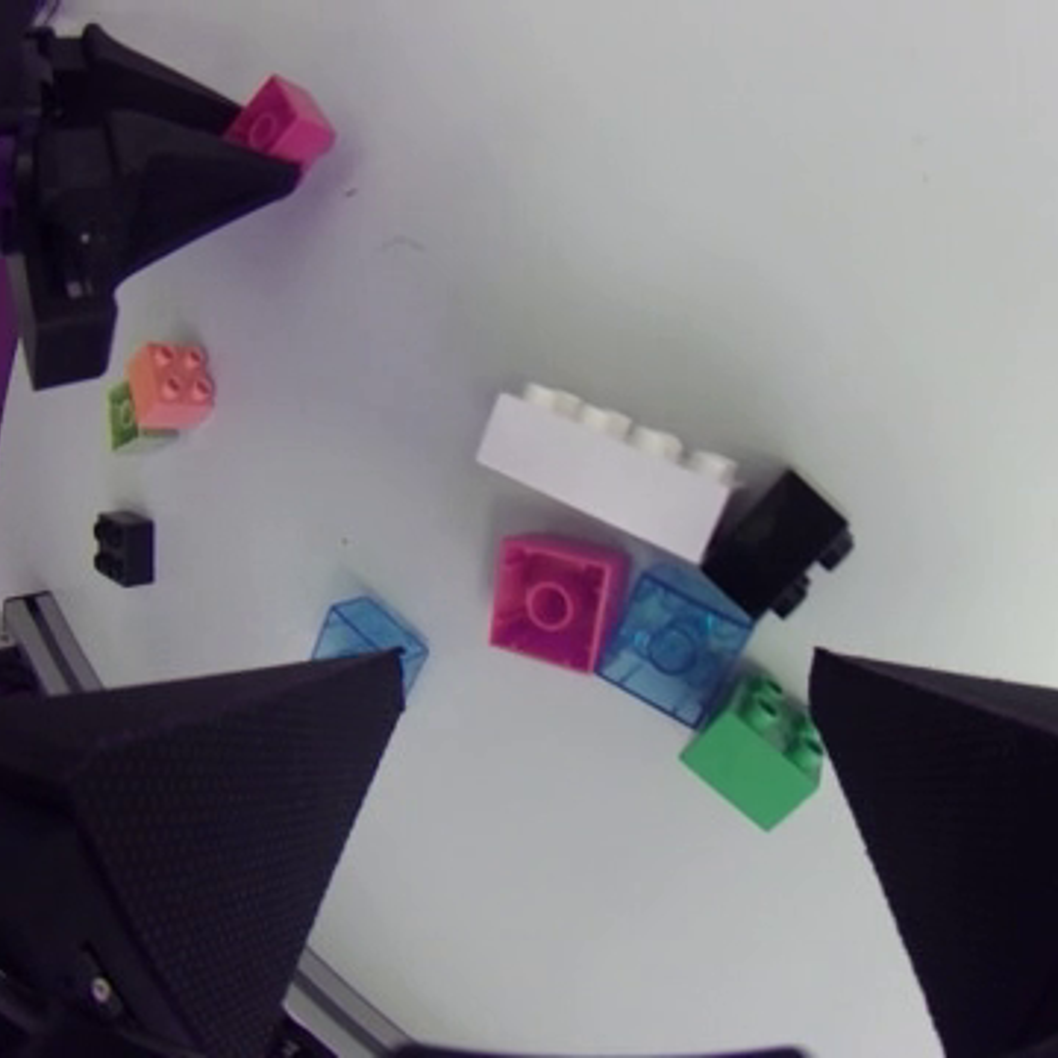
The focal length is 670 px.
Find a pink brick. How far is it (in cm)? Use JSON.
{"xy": [559, 574], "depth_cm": 18.4}
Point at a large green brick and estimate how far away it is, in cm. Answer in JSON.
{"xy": [753, 753], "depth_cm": 15.1}
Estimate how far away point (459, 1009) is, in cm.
22.8
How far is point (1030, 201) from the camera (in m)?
0.15
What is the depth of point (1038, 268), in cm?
14.9
